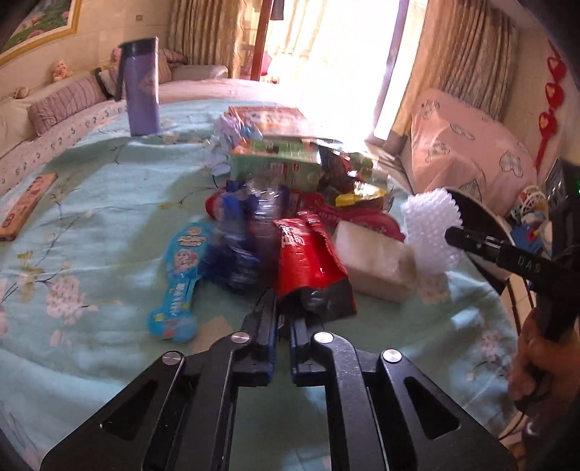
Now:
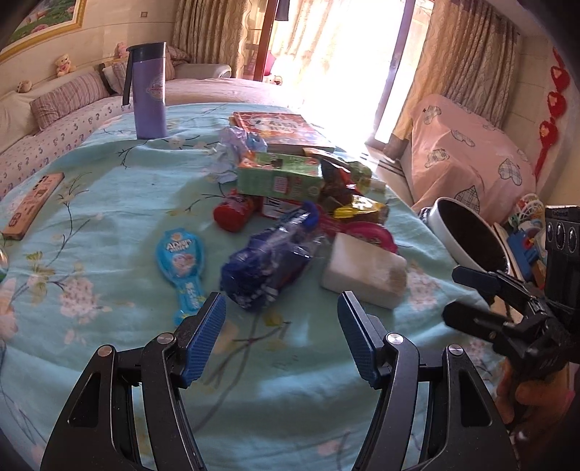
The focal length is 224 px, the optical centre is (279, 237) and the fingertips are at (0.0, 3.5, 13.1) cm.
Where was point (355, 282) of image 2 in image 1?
[361, 273]
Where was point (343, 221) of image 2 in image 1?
[345, 209]
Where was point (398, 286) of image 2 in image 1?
[408, 277]
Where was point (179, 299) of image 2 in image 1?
[166, 296]
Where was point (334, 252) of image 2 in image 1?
[337, 242]
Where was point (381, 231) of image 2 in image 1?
[386, 219]
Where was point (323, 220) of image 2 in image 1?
[323, 208]
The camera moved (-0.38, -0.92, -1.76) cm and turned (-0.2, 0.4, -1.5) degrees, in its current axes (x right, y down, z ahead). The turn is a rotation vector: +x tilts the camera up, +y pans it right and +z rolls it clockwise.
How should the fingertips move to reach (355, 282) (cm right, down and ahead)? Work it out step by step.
Same point in image 1: (361, 273)
Lens distortion: small
Without the rotation = (361, 273) rotated by (0.2, -0.4, 1.5) degrees = (358, 274)
Disparity in y = 274 − 282 = -8 px, too small to triangulate
Depth ≈ 17.7 cm
Right of the camera ≈ 6.3 cm
Down from the camera ≈ 3.7 cm
Offset = (right, down, depth) − fingertips = (6.3, 3.7, 17.7) − (0.0, 3.5, 13.1) = (6.3, 0.2, 4.6) cm
Between the fingers? no
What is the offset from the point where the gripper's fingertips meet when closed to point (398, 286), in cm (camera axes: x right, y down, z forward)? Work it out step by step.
Same point in image 1: (408, 277)
Lens distortion: too large to triangulate
Depth ≈ 17.8 cm
Right of the camera ≈ 10.7 cm
Down from the camera ≈ 4.4 cm
Offset = (right, down, depth) − fingertips = (10.7, 4.4, 17.8) − (0.0, 3.5, 13.1) = (10.7, 0.9, 4.7) cm
Between the fingers? no
